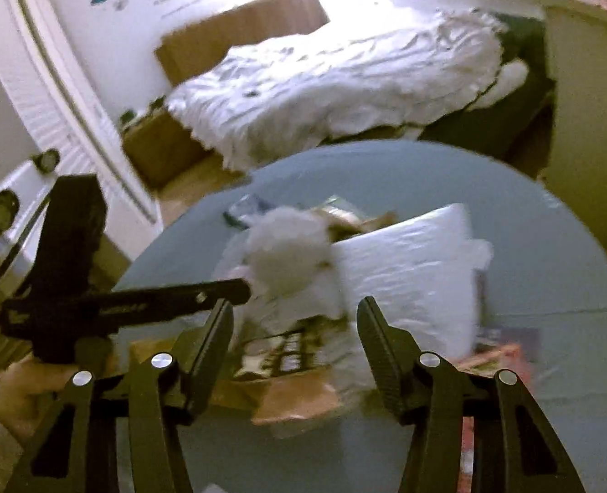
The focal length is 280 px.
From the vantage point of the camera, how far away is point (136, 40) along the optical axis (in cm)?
150.4

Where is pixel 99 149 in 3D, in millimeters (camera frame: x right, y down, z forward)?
(-1092, -513, 1167)

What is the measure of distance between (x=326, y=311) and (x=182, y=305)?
109mm

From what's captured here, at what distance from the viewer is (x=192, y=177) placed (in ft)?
5.980

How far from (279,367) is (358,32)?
2.188 metres

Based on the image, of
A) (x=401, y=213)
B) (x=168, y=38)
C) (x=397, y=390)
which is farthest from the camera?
(x=168, y=38)

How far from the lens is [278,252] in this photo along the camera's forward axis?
0.223m

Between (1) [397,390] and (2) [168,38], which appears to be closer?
(1) [397,390]

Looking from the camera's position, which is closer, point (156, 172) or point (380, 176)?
point (380, 176)

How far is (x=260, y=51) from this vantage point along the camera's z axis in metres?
1.807

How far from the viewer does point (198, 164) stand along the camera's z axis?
1914mm

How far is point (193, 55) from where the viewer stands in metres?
1.748

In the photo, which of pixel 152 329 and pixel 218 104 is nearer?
pixel 152 329

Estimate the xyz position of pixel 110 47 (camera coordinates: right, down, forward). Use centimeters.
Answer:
(-150.5, -155.6, 140.7)

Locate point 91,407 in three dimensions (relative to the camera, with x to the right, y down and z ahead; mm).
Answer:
(-55, 43, 49)

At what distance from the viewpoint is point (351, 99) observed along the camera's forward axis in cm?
53.0

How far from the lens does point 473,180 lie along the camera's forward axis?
260 millimetres

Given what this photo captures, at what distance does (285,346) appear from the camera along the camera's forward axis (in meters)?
0.199

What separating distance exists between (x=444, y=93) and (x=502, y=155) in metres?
0.370

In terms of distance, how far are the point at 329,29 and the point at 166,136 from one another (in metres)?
1.591

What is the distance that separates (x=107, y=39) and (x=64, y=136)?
140.9cm

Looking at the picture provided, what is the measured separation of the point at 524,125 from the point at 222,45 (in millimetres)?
2173

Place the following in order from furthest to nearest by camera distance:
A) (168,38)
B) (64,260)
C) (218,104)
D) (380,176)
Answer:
(168,38) > (218,104) > (380,176) > (64,260)
